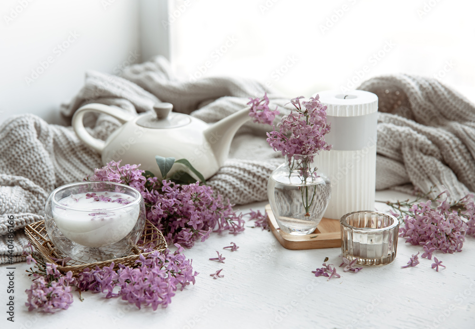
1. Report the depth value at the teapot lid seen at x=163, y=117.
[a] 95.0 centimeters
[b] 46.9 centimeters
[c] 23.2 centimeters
[a] 95.0 centimeters
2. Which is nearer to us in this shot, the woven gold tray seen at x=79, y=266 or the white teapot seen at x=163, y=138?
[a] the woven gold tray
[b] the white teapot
[a] the woven gold tray
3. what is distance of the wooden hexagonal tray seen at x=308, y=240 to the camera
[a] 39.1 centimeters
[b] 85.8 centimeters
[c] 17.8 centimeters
[b] 85.8 centimeters
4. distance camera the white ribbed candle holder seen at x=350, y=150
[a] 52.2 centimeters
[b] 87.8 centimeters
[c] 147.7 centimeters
[b] 87.8 centimeters
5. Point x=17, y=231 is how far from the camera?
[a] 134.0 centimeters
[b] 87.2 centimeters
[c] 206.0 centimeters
[b] 87.2 centimeters
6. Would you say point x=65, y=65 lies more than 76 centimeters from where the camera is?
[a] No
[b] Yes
[b] Yes
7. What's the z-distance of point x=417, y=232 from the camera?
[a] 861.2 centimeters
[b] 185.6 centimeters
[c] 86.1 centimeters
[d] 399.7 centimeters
[c] 86.1 centimeters
